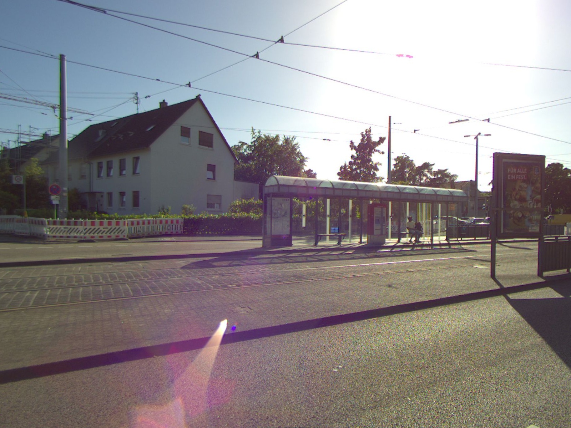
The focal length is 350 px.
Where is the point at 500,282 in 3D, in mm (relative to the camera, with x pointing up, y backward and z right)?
(-1424, -7437, 4640)

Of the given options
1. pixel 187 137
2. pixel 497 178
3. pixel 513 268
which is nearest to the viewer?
pixel 497 178

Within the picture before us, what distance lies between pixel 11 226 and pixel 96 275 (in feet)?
58.4

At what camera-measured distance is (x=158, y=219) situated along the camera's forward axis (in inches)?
864

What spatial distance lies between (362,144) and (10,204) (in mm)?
31464

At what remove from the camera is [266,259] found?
11.3 meters

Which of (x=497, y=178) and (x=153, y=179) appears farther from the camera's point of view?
(x=153, y=179)

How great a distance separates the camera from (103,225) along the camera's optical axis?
21599 mm

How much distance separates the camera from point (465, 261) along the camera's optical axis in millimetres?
11329

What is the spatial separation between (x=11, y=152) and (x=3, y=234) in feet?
116

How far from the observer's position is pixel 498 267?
9.52 m

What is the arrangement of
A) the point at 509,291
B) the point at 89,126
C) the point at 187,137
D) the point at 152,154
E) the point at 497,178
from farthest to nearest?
the point at 89,126 → the point at 187,137 → the point at 152,154 → the point at 497,178 → the point at 509,291

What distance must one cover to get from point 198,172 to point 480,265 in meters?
26.7

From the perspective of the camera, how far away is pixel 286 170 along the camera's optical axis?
190 ft

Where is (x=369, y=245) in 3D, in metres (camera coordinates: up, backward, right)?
(-1.40, -15.94, 3.86)

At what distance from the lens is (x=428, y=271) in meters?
8.50

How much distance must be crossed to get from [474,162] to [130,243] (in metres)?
45.9

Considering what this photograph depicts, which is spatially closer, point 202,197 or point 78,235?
point 78,235

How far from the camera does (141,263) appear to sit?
10209mm

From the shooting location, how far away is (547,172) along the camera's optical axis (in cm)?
7798

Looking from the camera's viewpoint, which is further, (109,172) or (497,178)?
(109,172)

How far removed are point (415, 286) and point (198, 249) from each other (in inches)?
325

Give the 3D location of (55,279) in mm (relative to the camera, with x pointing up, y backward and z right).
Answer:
(-1329, -7526, -4836)
